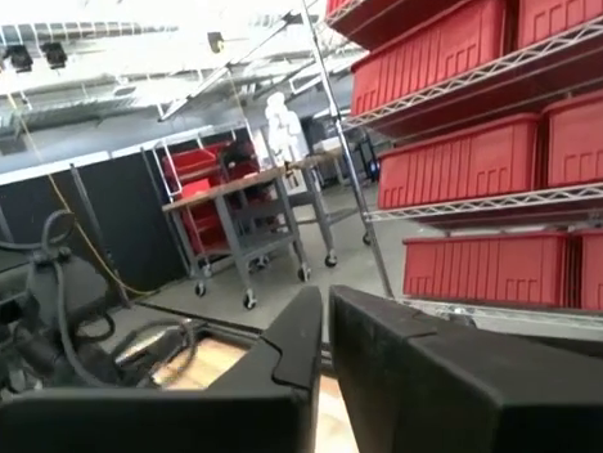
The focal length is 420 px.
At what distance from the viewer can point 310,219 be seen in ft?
13.175

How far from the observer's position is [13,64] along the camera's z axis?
3.944 metres

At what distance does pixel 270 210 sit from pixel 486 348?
3.698m

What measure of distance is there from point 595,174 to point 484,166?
0.283m

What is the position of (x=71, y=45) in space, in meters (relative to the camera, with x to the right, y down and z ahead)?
(-2.417, -1.896, 4.256)

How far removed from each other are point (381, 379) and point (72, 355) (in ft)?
1.253

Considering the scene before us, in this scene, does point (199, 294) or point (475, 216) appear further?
point (199, 294)

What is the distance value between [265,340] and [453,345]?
0.100 ft

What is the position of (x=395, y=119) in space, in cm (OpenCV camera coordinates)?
(29.7, -34.1, 134.4)

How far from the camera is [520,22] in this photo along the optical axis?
0.986 meters

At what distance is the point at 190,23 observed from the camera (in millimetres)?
4631

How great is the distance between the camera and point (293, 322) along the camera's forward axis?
81 mm

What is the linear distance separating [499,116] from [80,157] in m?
4.791

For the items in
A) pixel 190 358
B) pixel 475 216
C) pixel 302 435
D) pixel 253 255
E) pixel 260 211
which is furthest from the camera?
pixel 260 211

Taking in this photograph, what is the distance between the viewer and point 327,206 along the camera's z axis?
447.5 cm

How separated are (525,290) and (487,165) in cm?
37.3

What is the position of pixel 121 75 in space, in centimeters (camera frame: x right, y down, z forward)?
(-206.7, -173.2, 468.9)

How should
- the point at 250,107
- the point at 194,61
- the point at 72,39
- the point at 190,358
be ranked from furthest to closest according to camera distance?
1. the point at 250,107
2. the point at 194,61
3. the point at 72,39
4. the point at 190,358

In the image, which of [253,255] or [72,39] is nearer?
[253,255]

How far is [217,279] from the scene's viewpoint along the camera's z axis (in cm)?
460.5

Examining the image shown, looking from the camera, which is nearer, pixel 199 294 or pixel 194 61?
pixel 199 294

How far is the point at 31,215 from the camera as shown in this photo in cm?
416.2

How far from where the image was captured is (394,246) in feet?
12.171
